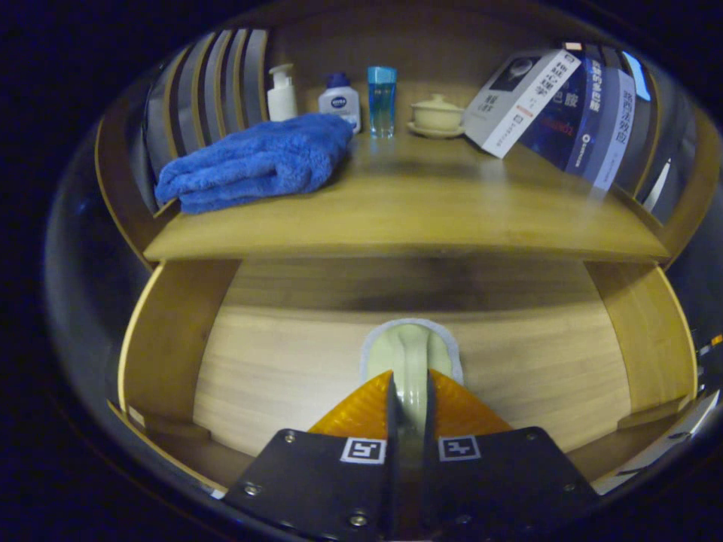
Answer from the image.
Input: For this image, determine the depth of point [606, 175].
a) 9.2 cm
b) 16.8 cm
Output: b
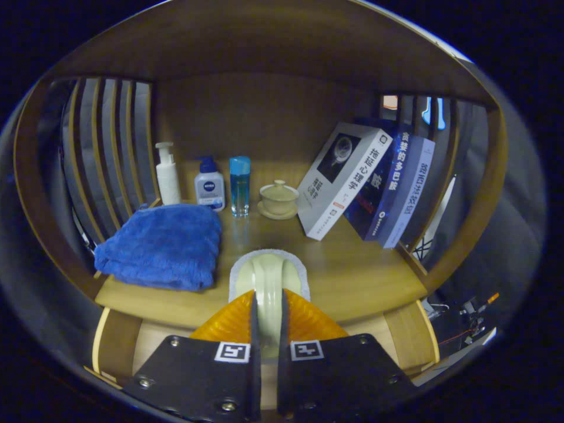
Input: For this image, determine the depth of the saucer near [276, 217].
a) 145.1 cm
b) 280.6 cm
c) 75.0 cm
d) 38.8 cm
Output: d
